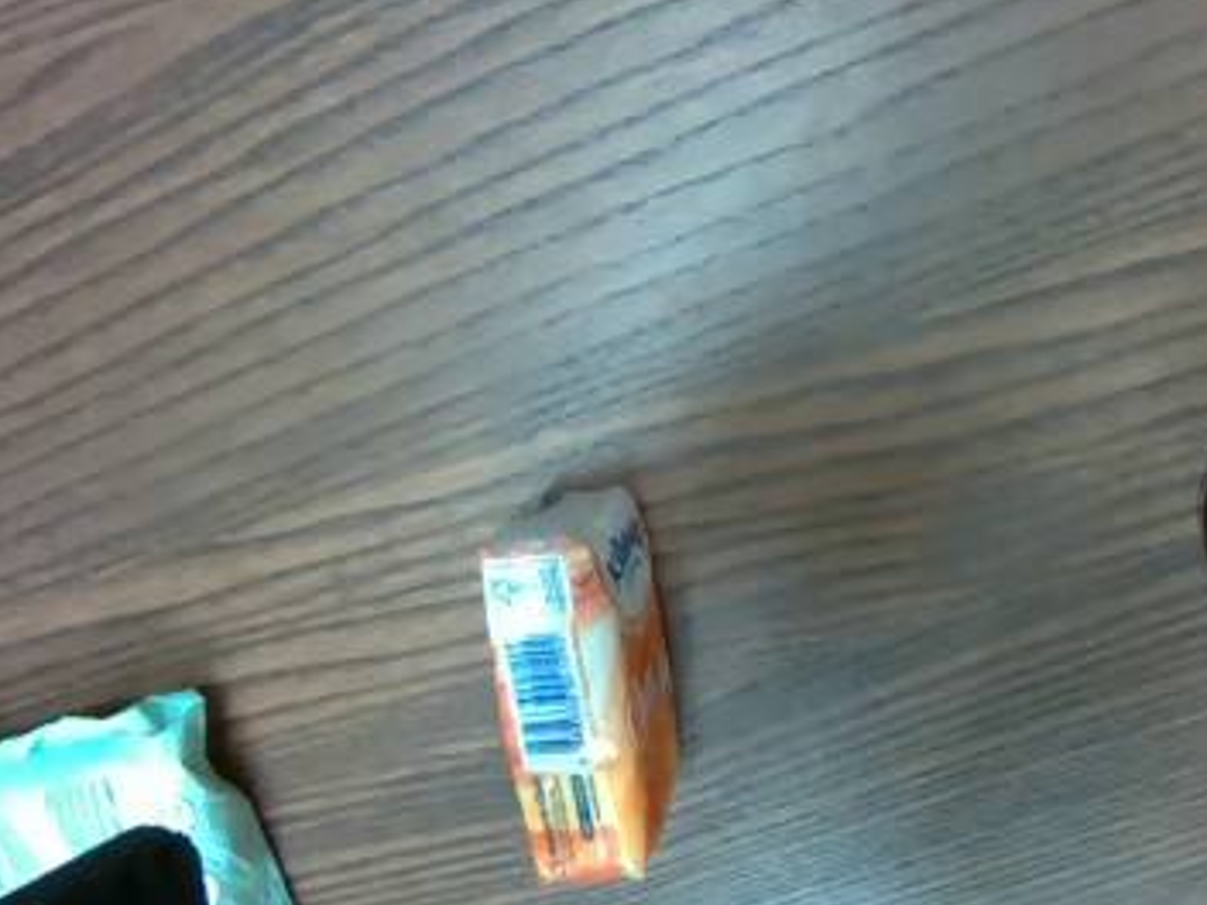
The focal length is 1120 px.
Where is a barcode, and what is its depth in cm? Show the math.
Location: (540, 663)
Edge pixels: (535, 634), (560, 769)
Size in the image = √((560 - 535)² + (769 - 634)²) = 137 px
Real size ≈ 2.8 cm
Distance = focal length × real size / size in the image = 1120 × 2.8 / 137 = 22.9 cm
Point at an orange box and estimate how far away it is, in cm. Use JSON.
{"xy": [570, 594], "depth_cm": 22.0}
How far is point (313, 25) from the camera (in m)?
0.253
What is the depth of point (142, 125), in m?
0.258
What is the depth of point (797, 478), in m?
0.267
